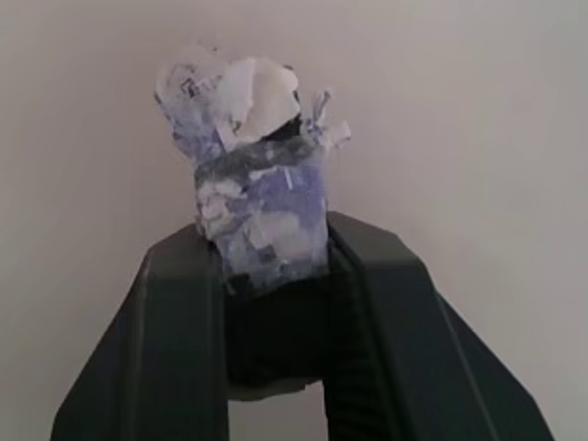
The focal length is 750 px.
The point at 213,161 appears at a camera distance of 8.4 centimetres.
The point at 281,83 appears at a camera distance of 8.8 centimetres.
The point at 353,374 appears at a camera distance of 7.3 centimetres.
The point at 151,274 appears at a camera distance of 7.5 centimetres.
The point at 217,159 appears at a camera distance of 8.4 centimetres.
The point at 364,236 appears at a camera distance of 8.4 centimetres.
